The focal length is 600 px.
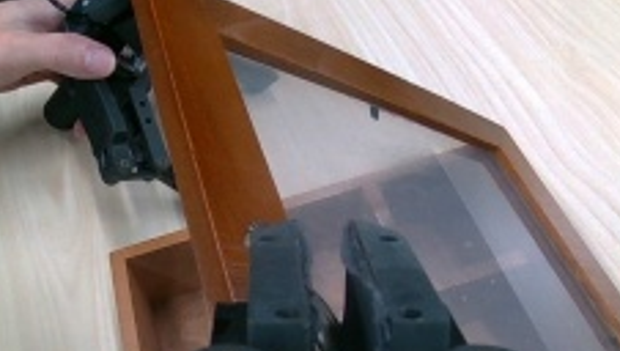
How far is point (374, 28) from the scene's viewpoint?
17.44 inches

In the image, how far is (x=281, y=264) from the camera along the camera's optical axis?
0.303 ft

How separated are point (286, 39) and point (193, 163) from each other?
10.4 centimetres

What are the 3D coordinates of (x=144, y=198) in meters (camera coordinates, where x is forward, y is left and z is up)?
(0.358, 0.102, -0.014)

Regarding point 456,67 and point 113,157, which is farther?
point 456,67

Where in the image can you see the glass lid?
(404, 168)

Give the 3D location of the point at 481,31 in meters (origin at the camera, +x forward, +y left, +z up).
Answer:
(0.435, -0.118, 0.099)

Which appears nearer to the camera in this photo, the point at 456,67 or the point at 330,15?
the point at 456,67

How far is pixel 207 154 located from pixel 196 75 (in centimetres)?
3.5

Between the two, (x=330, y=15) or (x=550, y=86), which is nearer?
(x=550, y=86)

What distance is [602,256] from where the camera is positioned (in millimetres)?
320

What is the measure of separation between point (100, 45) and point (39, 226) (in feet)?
0.403

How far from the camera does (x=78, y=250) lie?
1.106 feet

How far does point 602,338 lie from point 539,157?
13.4 centimetres

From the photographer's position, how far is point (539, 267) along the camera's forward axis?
0.270m

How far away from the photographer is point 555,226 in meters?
0.289

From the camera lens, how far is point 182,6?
20.6 cm

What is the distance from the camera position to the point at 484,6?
1.479 feet
